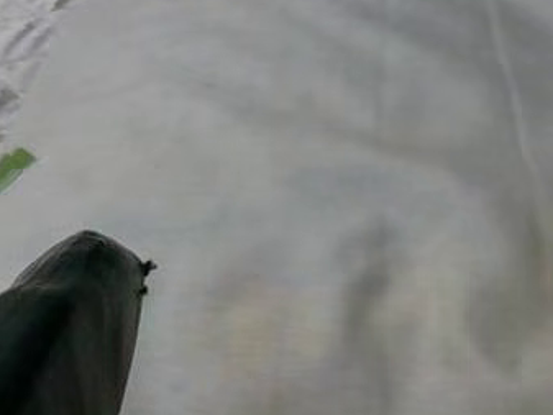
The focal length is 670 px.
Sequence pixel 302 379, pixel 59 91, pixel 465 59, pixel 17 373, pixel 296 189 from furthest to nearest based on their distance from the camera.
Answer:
pixel 59 91 → pixel 465 59 → pixel 296 189 → pixel 302 379 → pixel 17 373

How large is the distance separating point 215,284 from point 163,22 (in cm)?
13.3

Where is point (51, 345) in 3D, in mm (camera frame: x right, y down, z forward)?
(-23, 14, 70)

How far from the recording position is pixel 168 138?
0.191m

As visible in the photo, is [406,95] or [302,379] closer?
[302,379]

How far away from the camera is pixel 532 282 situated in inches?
5.09

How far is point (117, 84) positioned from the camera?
0.225 m

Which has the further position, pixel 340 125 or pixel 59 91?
pixel 59 91

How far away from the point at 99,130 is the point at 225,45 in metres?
0.049

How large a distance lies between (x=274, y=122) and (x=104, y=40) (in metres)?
0.112

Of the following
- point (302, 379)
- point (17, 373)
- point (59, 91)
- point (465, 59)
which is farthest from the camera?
point (59, 91)

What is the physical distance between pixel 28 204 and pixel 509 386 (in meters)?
0.143

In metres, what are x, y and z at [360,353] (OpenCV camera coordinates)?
(0.017, 0.029, 0.130)

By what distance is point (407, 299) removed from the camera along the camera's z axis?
5.28 inches

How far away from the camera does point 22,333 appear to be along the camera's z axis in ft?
0.227

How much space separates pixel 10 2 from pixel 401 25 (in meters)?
0.632

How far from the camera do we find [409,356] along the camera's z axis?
127 millimetres

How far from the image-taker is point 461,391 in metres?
0.120

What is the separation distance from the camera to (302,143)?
0.571ft

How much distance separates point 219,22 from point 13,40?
485 millimetres

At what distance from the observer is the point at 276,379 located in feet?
0.431

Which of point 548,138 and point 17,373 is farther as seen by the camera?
point 548,138

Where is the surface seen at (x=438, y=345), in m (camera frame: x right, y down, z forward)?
(0.031, 0.027, 0.126)
